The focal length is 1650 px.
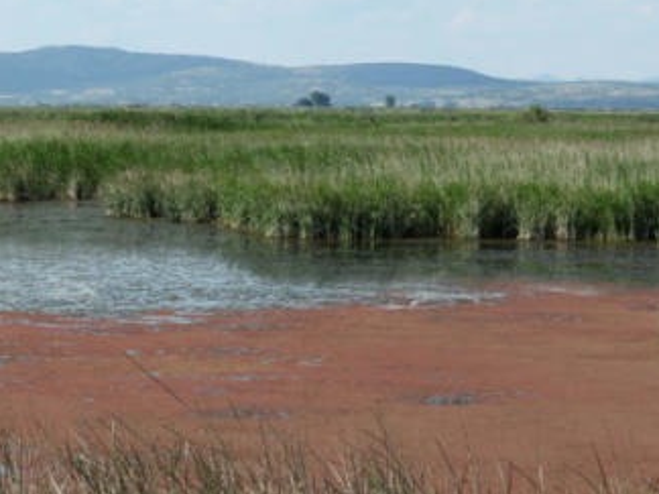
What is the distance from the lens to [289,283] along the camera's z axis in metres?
19.7

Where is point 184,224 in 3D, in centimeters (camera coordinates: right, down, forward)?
(-258, -39, 2906)

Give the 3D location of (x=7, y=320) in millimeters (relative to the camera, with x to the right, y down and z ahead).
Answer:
(-3090, 701, 15651)

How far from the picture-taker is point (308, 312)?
54.9ft

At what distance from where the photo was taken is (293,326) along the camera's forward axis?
15538 mm

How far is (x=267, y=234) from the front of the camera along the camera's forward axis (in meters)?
26.8

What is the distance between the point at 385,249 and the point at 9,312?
931 cm

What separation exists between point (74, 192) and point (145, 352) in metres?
21.4

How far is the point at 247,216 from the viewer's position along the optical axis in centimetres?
2816

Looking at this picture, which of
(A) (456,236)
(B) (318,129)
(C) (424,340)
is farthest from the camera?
(B) (318,129)

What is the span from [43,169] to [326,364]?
2368cm

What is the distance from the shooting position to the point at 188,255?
2327 cm

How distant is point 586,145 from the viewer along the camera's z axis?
37.5 metres

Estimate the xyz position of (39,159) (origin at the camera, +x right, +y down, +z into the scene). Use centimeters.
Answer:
(-639, -193, 3617)

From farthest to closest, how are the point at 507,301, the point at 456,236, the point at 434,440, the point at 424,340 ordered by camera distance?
the point at 456,236
the point at 507,301
the point at 424,340
the point at 434,440

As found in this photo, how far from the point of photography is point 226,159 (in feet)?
117

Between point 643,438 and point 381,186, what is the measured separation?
58.1ft

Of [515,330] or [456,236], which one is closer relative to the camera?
[515,330]

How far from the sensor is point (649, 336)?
1494 cm

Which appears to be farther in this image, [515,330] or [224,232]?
[224,232]

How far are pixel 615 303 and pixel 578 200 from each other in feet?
28.8

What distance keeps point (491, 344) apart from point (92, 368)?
365 centimetres

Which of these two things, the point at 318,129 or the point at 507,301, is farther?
the point at 318,129
